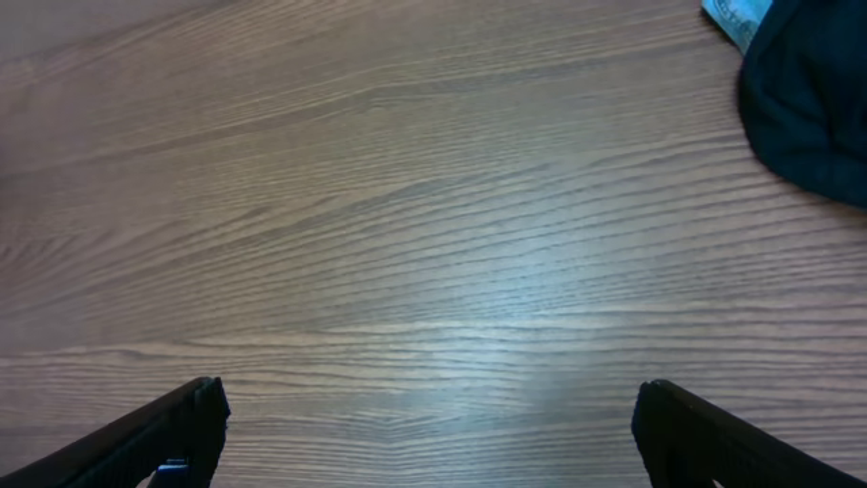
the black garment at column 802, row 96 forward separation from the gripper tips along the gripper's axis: 23.4 cm
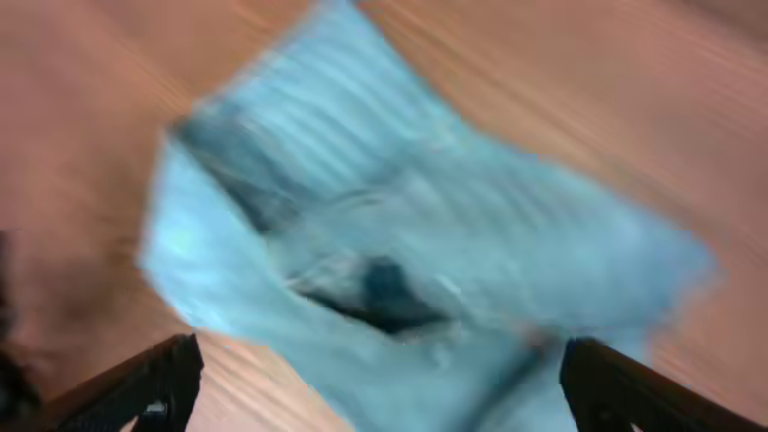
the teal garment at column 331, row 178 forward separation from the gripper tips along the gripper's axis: 31.5 cm
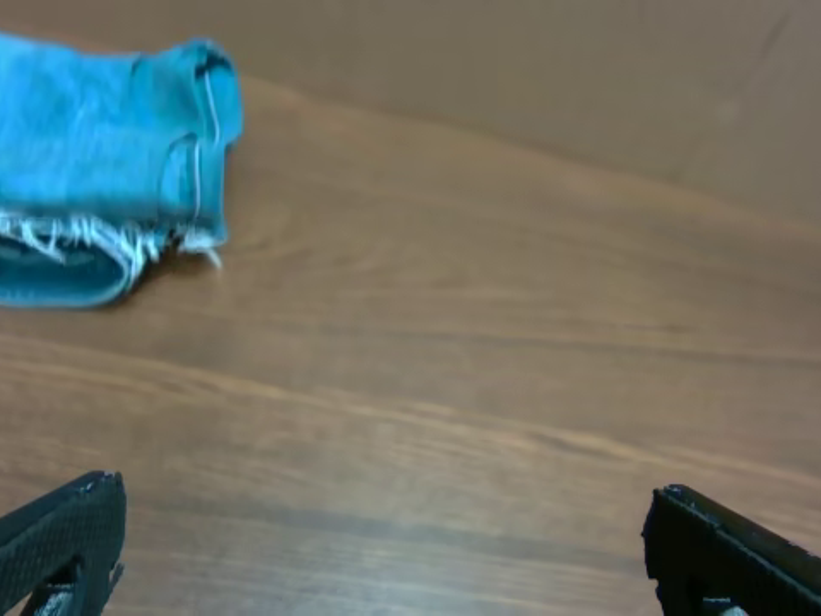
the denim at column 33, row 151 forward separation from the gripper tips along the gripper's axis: 23.4 cm
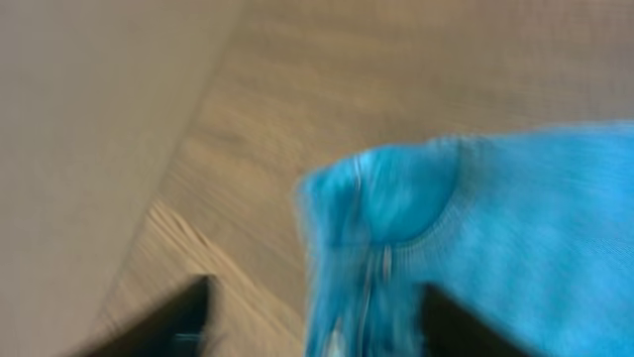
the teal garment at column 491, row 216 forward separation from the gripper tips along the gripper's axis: 11.9 cm
